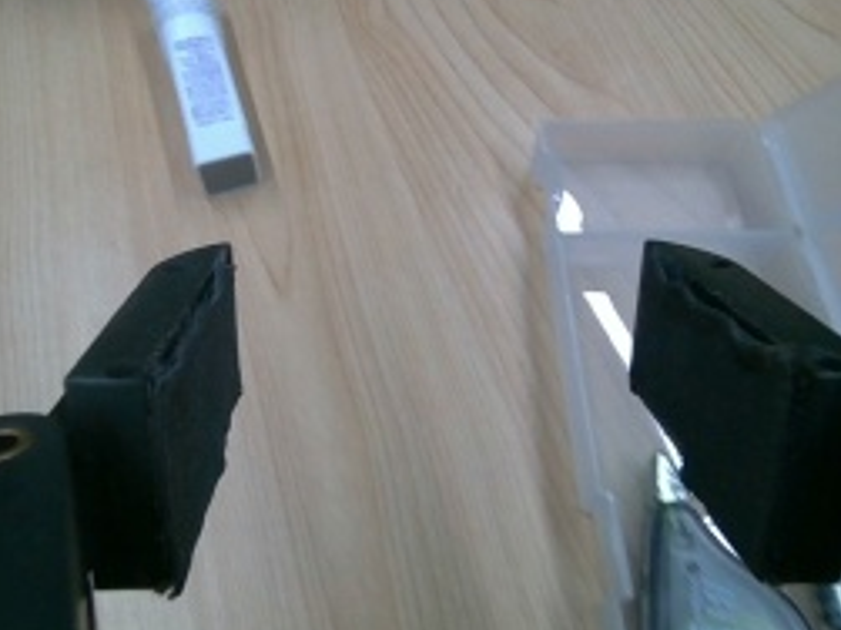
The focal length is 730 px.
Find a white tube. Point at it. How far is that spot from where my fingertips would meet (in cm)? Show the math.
Where the fingertips would meet: pixel (431, 297), depth: about 11.2 cm
White tube: pixel (202, 78), depth: about 24.1 cm
Ahead = object depth - fingertip depth = 24.1 - 11.2 = 12.9 cm
Right of the fingertips: about -6.5 cm
Down from the fingertips: about -6.3 cm
Distance = sqrt(ahead^2 + right^2 + down^2) = sqrt(12.9^2 + (-6.5)^2 + (-6.3)^2) = 15.8 cm
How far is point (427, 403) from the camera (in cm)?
20.5
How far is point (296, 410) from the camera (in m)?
0.20
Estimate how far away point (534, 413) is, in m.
0.20
